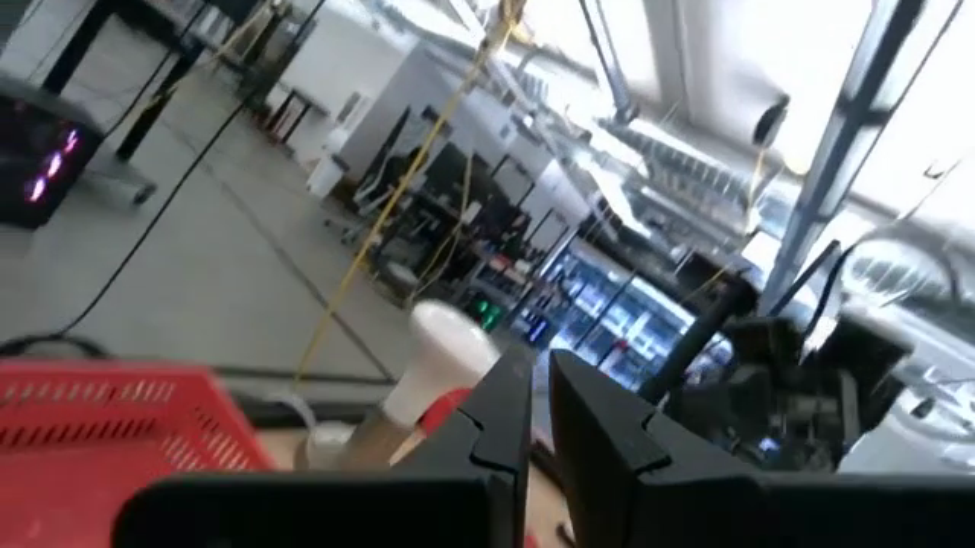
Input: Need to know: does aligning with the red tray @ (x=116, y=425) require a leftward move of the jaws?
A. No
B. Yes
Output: B
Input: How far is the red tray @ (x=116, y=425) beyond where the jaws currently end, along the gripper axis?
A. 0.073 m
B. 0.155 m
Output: B
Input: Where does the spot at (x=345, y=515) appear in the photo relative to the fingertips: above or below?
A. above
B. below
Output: B
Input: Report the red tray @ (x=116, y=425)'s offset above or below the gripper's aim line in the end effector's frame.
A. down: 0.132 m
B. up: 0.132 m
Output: A
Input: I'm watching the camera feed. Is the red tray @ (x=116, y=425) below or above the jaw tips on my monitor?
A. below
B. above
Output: A
